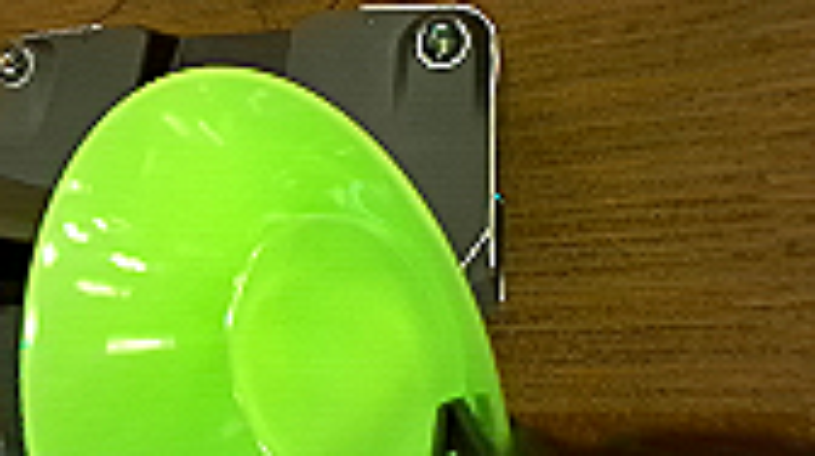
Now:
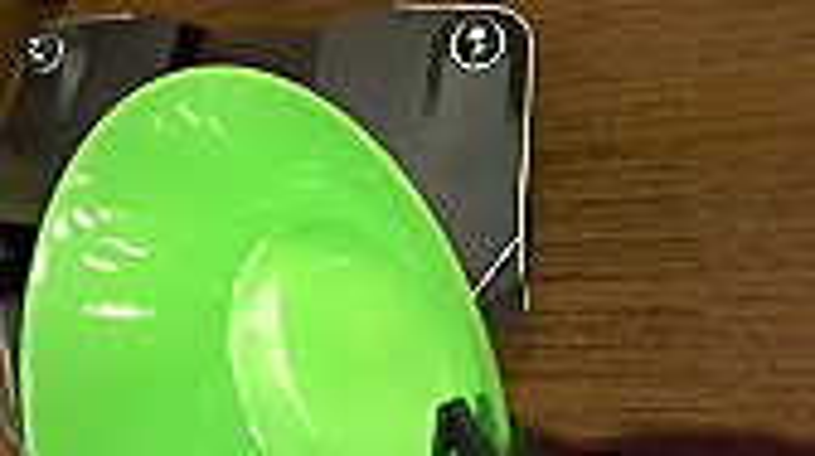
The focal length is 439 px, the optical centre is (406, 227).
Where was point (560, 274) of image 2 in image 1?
[540, 266]
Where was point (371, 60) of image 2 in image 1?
[339, 62]
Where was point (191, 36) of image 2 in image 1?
[163, 43]
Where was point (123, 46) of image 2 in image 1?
[94, 56]
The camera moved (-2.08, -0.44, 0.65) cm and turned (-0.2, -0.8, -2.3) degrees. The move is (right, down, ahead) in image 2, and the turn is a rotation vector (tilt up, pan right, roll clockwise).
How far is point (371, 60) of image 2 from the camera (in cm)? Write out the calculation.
In image 1: (339, 62)
Lens distortion: small
With the camera's turn undone = (339, 62) rotated by (0.2, 0.8, 2.3) degrees = (352, 58)
Shift in x = 352 − 371 = -19 px
Pixels from centre = 352 − 406 = -54 px
Depth = (focal length × move right − pixels from centre × move ahead) ÷ shift = (439 × (-2.08) − (-54) × 0.65) ÷ (-19) = (-913.12 − (-35.1)) ÷ (-19) = -878.02 ÷ (-19) = 46.2 cm
